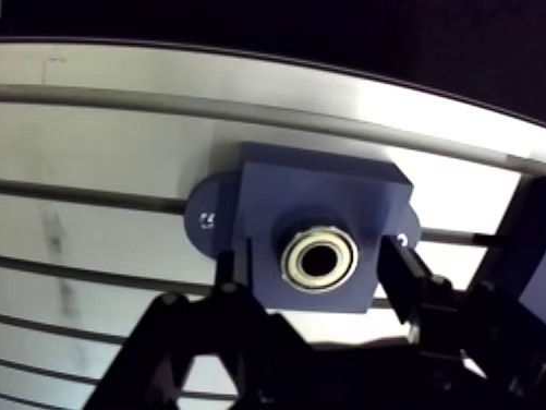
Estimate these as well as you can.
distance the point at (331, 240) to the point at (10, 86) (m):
0.165
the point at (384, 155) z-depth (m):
0.194
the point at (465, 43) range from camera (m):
0.172
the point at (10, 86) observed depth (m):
0.164
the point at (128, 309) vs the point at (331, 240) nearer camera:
point at (331, 240)
